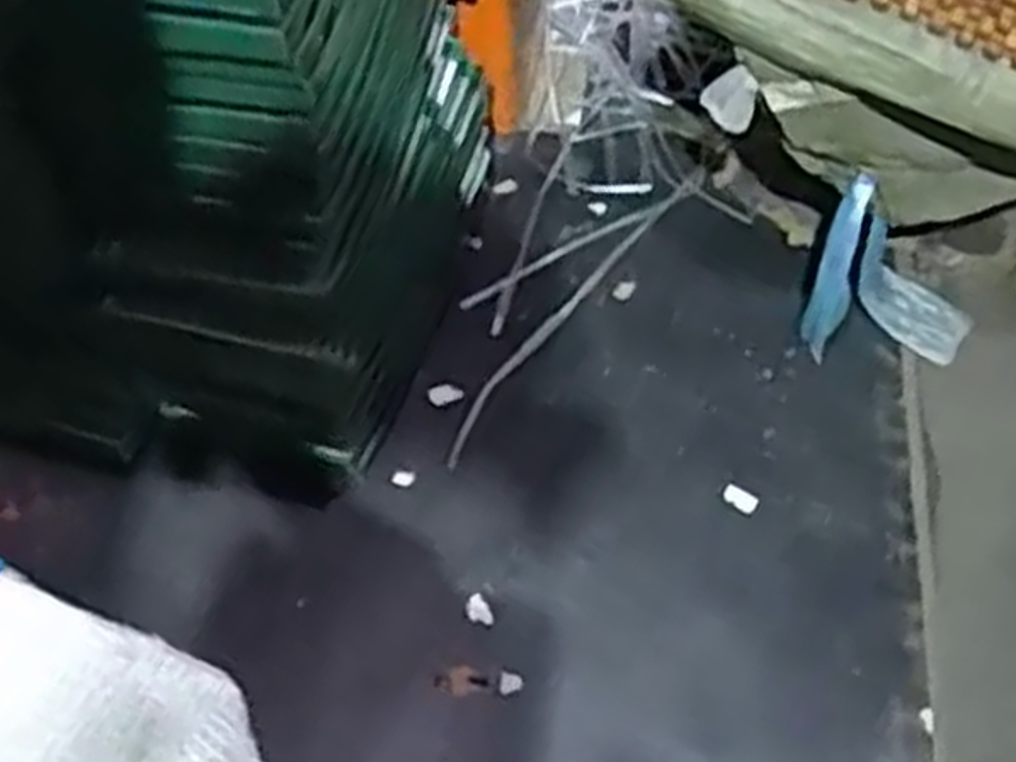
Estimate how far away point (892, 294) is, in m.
1.296
